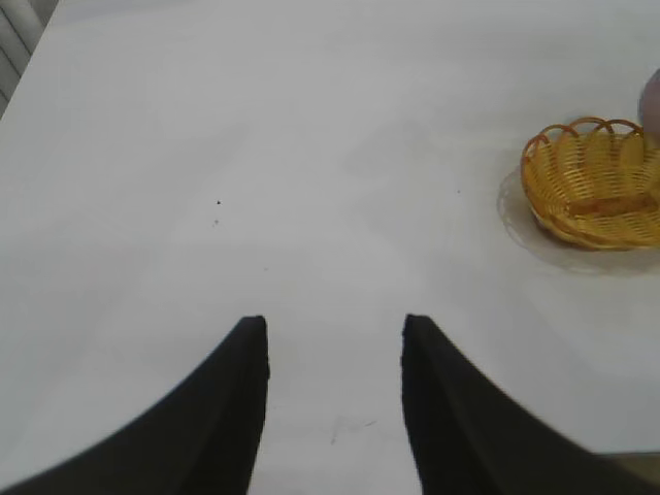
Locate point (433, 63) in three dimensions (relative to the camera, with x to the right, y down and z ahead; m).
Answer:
(0.096, -0.169, 0.531)

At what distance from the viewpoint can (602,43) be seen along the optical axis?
1.838 feet

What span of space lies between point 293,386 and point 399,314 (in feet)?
0.289

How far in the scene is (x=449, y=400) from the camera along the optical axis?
8.6cm

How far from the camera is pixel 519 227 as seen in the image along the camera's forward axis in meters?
0.418

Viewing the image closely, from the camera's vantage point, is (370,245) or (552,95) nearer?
(370,245)

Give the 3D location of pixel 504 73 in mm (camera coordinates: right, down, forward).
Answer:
(165, -157, 526)

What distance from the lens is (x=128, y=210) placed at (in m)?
0.412

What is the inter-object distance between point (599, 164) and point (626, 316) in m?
0.120

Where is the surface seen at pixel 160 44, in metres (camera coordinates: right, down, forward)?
(-0.174, -0.187, 0.531)

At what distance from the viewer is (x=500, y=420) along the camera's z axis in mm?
80

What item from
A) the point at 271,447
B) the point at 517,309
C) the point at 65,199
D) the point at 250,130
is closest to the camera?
the point at 271,447

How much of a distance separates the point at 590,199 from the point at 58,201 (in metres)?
0.409

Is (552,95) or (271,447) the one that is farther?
(552,95)

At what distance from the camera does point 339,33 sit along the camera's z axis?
55.3 cm

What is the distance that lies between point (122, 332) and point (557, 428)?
11.16 inches

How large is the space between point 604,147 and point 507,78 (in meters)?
0.137

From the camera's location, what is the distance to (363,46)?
1.779 feet

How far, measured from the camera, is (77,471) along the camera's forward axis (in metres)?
0.064

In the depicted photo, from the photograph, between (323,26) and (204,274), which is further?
(323,26)

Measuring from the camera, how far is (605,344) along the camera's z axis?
36.3 cm

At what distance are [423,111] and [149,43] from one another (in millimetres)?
279

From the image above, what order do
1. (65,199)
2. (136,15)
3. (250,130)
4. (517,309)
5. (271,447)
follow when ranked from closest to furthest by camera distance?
(271,447)
(517,309)
(65,199)
(250,130)
(136,15)
